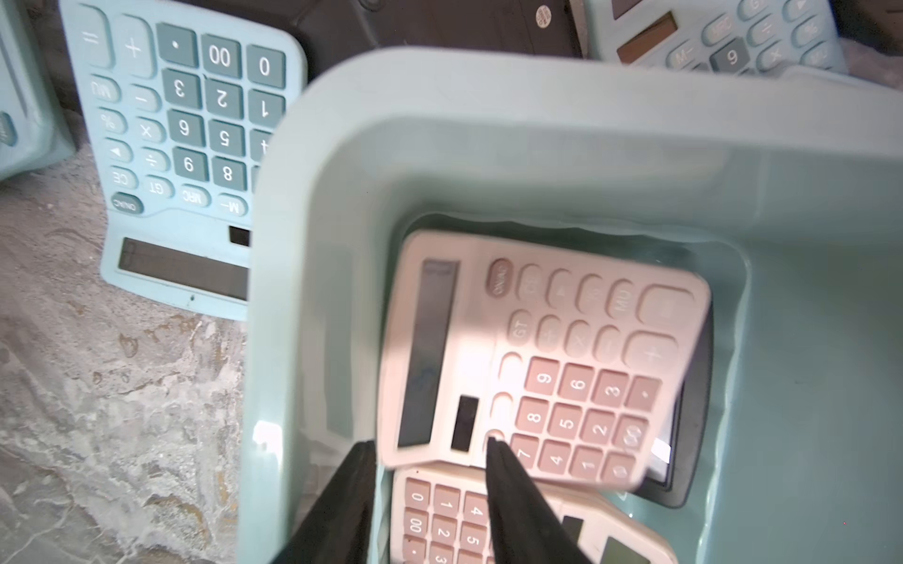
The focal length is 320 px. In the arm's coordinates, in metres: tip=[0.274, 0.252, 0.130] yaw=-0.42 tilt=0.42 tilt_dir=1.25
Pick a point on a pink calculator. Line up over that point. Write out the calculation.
Pink calculator: at (537, 341)
Going straight down, the gripper lands at: (440, 382)
Gap right in the picture ~ 0.047 m
Gap up in the picture ~ 0.020 m
Picture right, in the arm's axes = (cos(yaw), sin(yaw)) = (cos(-0.42), sin(-0.42)) = (0.913, -0.408)
Picture up, in the arm's axes = (-sin(yaw), cos(yaw)) = (0.408, 0.913)
Move = gap right * picture right + gap up * picture up = 0.047 * (0.913, -0.408) + 0.020 * (0.408, 0.913) = (0.051, -0.001) m
New position = tip + move = (0.274, 0.252) + (0.051, -0.001) = (0.325, 0.251) m
Distance to move = sqrt(0.051**2 + (-0.001)**2) = 0.051 m
Lined up before the move (within 0.02 m)? 0.051 >= 0.02, so no
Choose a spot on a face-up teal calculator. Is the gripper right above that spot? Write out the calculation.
Face-up teal calculator: at (189, 79)
Going straight down, the gripper lands at: (440, 382)
Gap right in the picture ~ -0.121 m
Gap up in the picture ~ 0.136 m
Picture right, in the arm's axes = (cos(yaw), sin(yaw)) = (cos(-0.42), sin(-0.42)) = (0.913, -0.408)
Picture up, in the arm's axes = (-sin(yaw), cos(yaw)) = (0.408, 0.913)
Move = gap right * picture right + gap up * picture up = -0.121 * (0.913, -0.408) + 0.136 * (0.408, 0.913) = (-0.055, 0.174) m
New position = tip + move = (0.274, 0.252) + (-0.055, 0.174) = (0.219, 0.426) m
Distance to move = sqrt((-0.055)**2 + 0.174**2) = 0.182 m
Lined up (within 0.02 m)? 0.182 >= 0.02, so no
